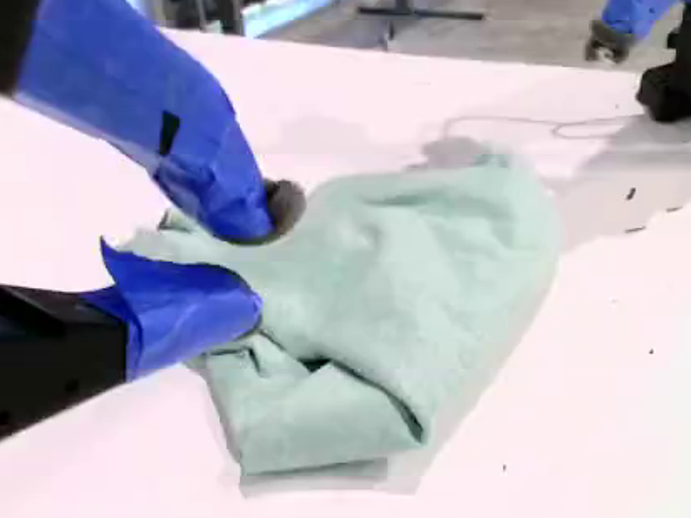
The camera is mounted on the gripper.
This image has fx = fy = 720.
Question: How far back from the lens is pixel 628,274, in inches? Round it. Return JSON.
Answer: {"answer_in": 14}

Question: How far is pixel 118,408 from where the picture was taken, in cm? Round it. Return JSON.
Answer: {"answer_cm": 25}

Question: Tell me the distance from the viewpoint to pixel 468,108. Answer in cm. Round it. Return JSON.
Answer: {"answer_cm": 62}

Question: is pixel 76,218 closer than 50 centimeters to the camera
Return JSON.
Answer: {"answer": true}

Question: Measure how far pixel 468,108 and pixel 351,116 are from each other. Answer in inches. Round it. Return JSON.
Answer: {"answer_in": 4}

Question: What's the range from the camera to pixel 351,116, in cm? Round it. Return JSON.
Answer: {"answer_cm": 61}

